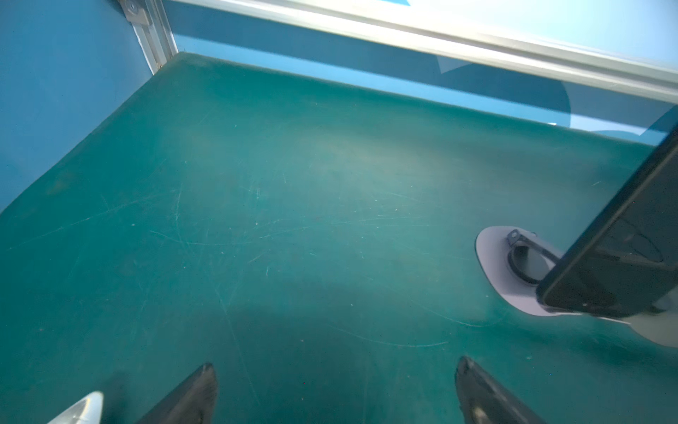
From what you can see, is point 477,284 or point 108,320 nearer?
point 108,320

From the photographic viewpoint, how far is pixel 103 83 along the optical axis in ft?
0.89

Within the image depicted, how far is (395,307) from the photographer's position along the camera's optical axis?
0.17 meters

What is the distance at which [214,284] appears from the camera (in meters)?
0.16

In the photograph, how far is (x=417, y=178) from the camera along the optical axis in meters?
0.26

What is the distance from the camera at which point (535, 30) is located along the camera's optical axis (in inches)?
11.94

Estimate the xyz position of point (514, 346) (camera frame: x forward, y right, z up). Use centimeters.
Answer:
(17.1, 13.1, -7.5)

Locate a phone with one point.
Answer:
(623, 239)

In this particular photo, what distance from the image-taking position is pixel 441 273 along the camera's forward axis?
0.20 meters

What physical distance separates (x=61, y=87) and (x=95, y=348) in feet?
0.84

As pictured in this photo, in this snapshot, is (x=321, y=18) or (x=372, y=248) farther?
(x=321, y=18)

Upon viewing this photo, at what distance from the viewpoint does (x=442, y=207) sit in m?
0.24

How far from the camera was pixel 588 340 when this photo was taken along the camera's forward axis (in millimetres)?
182

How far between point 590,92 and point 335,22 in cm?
37.1

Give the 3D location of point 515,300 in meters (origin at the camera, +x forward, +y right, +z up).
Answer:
(0.190, 0.146, -0.049)

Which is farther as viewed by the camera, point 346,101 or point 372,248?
point 346,101

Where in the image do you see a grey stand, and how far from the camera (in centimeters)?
[495, 257], 21.0 centimeters

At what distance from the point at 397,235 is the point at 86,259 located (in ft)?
0.76

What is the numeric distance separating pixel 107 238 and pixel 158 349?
0.09 m
